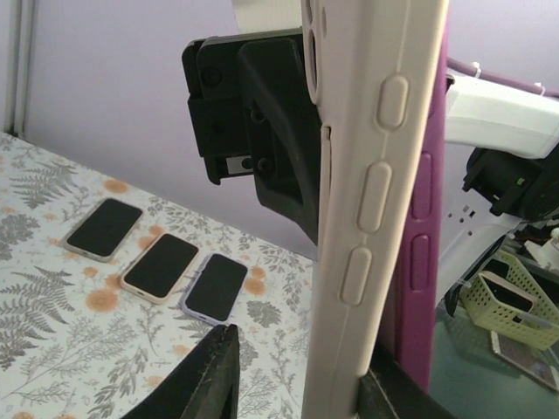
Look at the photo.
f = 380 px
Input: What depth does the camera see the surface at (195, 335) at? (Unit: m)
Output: 0.542 meters
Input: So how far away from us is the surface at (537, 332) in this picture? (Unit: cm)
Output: 83.5 centimeters
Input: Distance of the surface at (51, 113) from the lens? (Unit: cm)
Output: 77.7 centimeters
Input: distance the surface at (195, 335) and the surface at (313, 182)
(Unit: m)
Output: 0.496 meters
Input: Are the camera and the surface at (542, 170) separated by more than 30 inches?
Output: no
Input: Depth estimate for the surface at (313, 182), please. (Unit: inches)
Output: 4.0 inches
